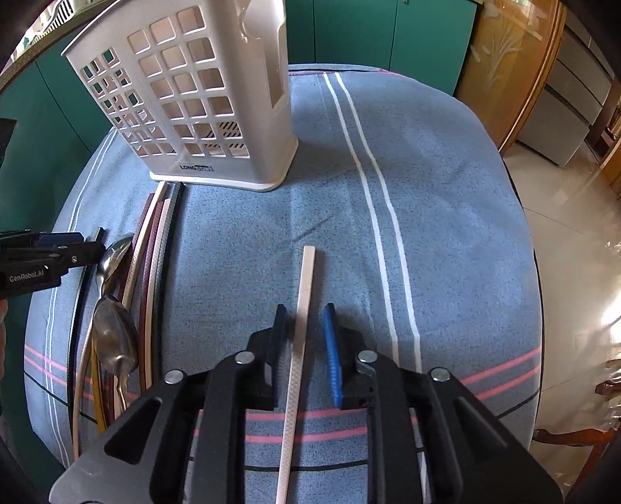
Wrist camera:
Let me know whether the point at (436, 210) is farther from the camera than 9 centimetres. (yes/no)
yes
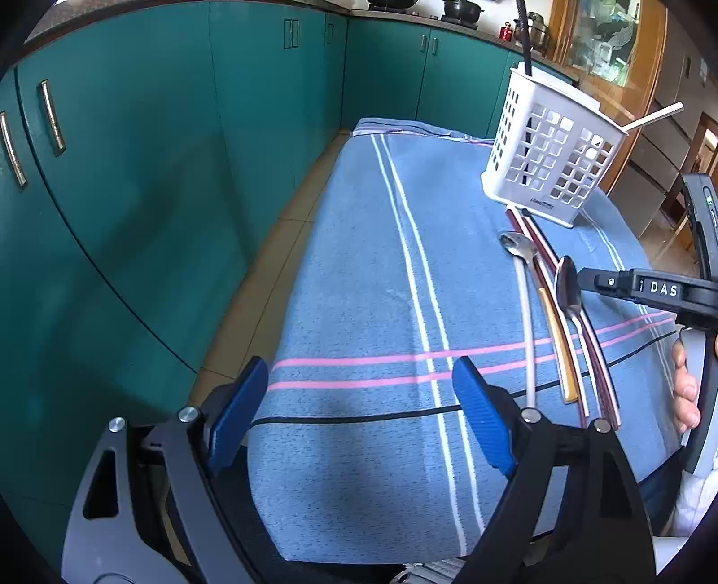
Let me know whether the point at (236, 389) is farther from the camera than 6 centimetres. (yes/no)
yes
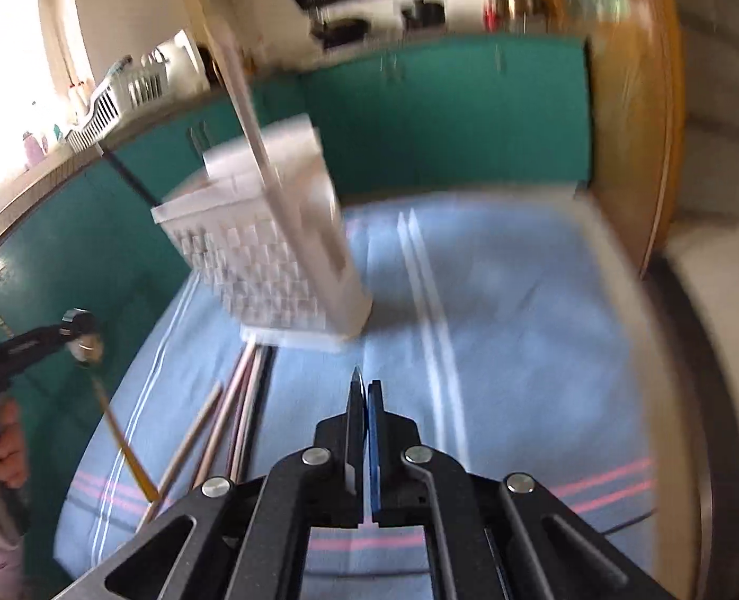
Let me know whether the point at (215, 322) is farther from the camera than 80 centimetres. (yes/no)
no
